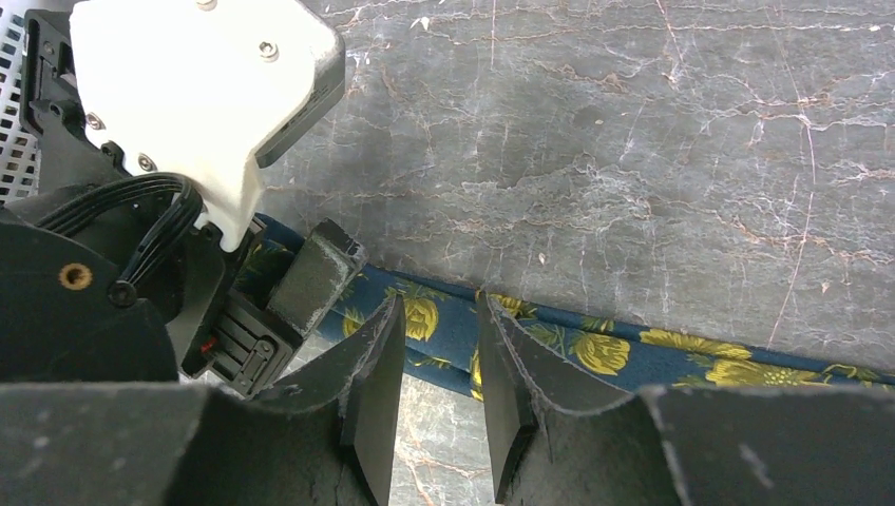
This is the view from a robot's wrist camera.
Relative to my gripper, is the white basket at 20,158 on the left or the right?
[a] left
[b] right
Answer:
a
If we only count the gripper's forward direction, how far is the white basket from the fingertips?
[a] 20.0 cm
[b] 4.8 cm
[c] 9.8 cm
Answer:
a
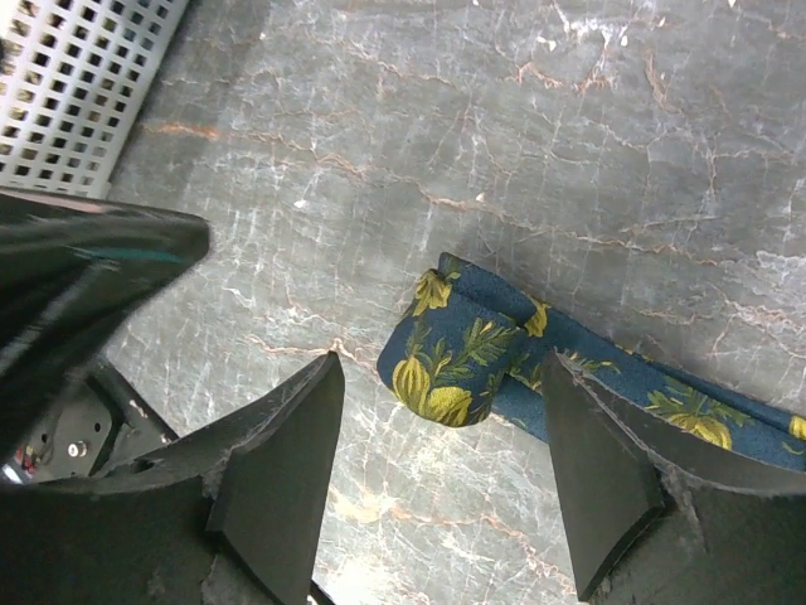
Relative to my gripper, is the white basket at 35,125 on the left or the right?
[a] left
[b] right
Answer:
a
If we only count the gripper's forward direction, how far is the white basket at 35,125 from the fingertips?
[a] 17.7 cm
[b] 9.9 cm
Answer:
a
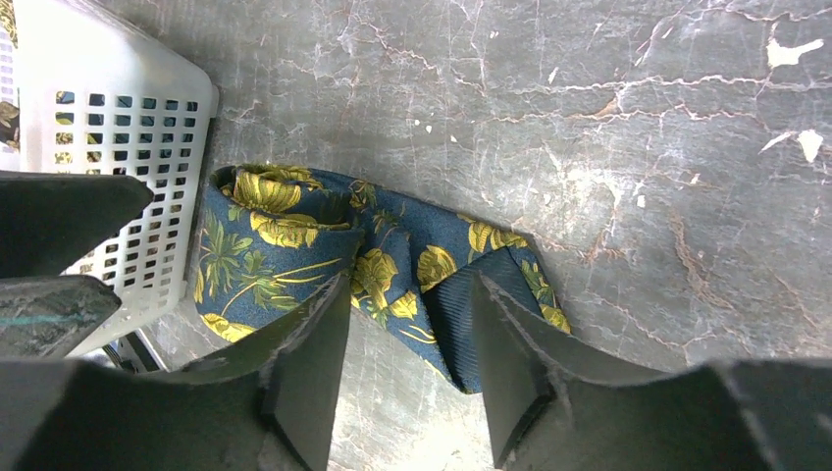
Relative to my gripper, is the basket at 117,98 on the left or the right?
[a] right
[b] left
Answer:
b
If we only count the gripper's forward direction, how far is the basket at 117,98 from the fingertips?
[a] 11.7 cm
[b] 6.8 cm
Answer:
a
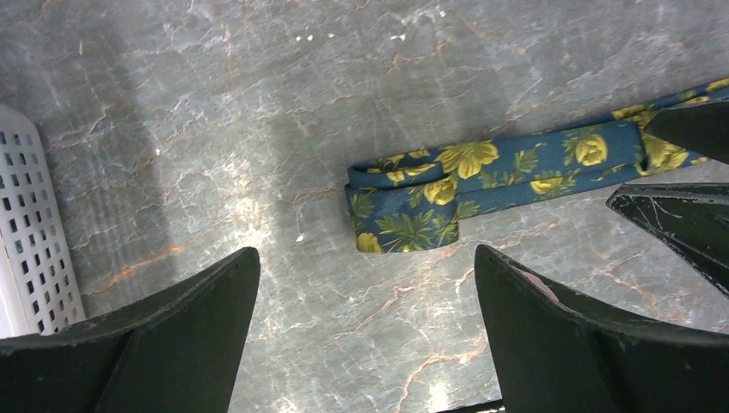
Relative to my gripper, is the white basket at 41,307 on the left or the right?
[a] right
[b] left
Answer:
b
